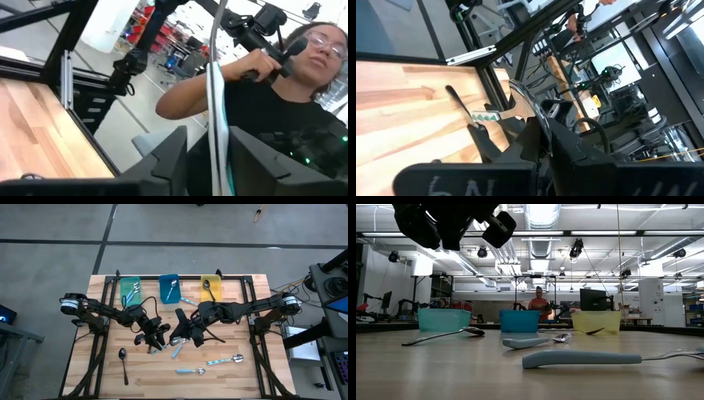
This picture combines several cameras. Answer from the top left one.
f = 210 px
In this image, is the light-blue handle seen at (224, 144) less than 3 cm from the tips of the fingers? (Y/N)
Y.
